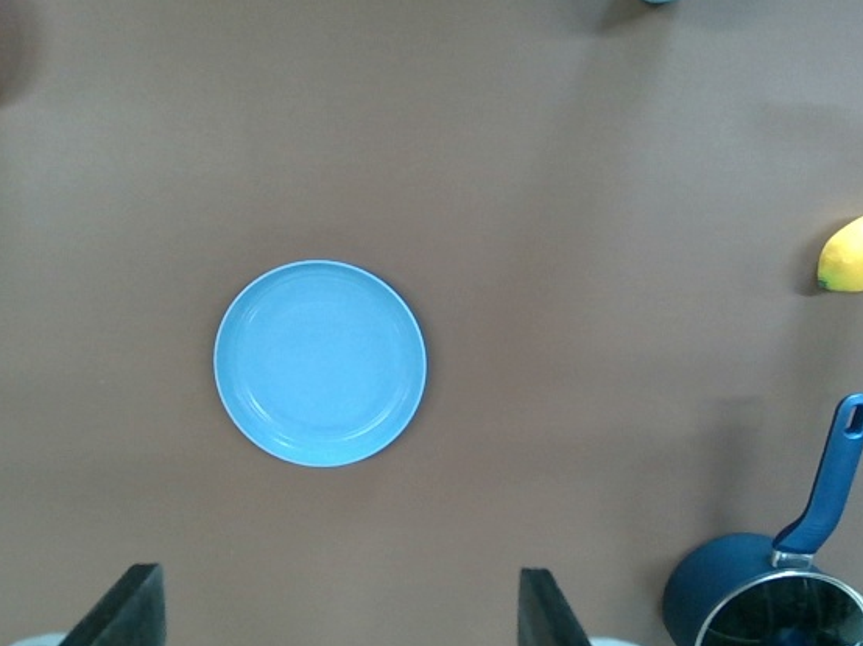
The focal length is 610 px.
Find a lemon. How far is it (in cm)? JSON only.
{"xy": [852, 252], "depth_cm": 52.3}
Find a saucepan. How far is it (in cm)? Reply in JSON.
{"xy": [779, 603], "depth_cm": 55.5}
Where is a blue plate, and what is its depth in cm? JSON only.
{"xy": [323, 365], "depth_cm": 58.4}
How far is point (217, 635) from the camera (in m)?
0.66
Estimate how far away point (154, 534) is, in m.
0.63
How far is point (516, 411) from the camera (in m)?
0.60
